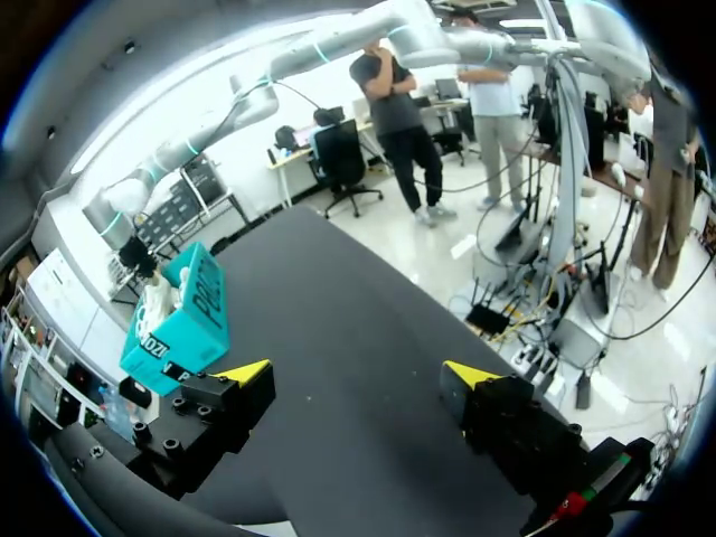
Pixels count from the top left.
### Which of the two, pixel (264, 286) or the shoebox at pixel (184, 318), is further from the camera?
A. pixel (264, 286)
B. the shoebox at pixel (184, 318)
A

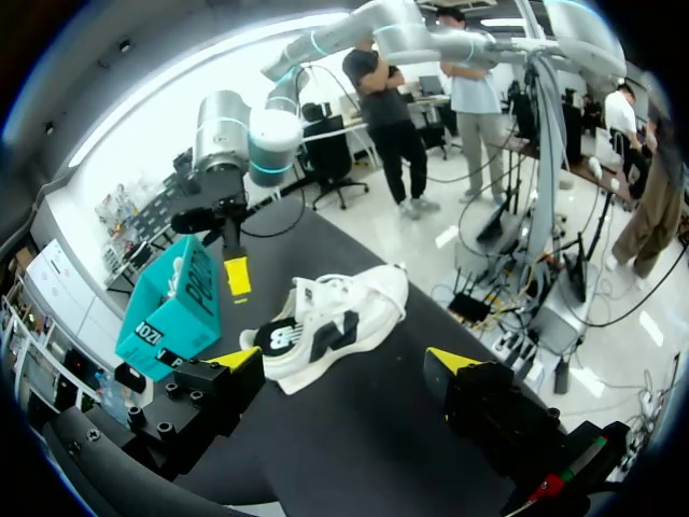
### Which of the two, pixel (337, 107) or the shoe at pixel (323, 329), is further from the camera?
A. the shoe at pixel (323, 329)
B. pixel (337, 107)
B

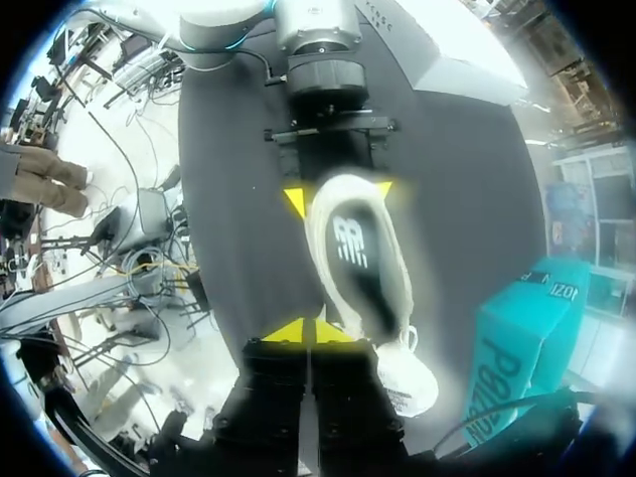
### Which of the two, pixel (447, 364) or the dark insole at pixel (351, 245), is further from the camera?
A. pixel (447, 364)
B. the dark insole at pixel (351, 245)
A

